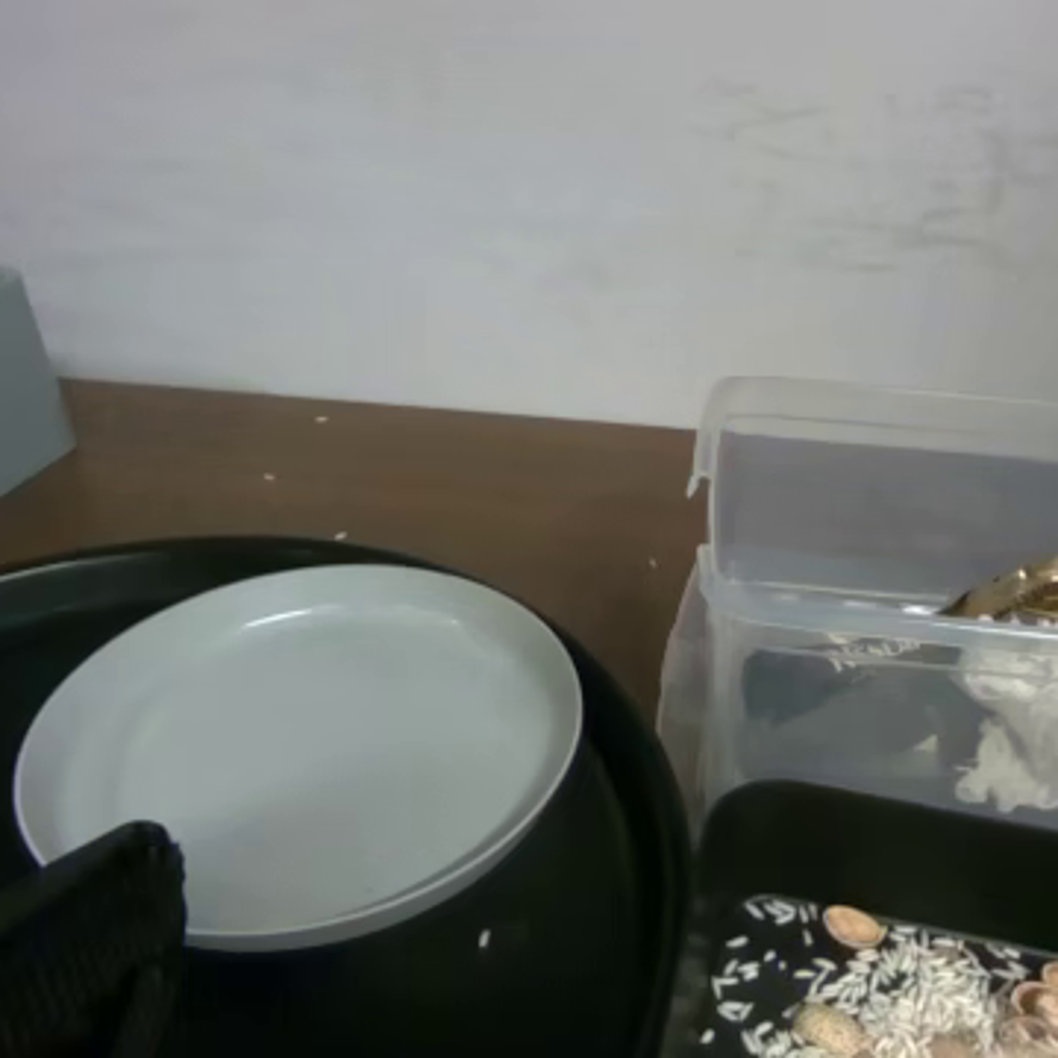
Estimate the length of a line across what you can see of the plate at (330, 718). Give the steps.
True size ≈ 17.6 cm
Opposite edges: (22, 828), (578, 689)
Apparent size = √((578 − 22)² + (828 − 689)²) = 573 px
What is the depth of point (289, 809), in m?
0.315
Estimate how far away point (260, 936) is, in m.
0.252
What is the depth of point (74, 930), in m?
0.077
